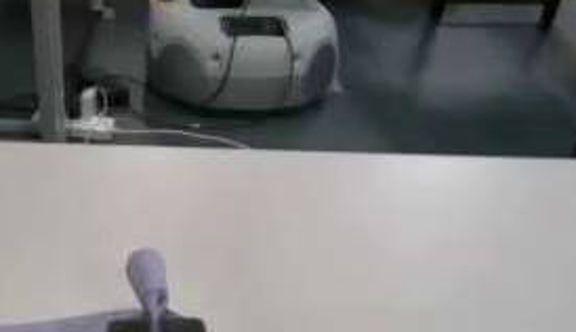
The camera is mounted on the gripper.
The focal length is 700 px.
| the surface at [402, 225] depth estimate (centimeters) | 29 |
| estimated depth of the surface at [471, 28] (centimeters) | 294 |
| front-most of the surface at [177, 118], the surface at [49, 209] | surface at [49, 209] |
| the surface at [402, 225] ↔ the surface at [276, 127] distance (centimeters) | 179 |
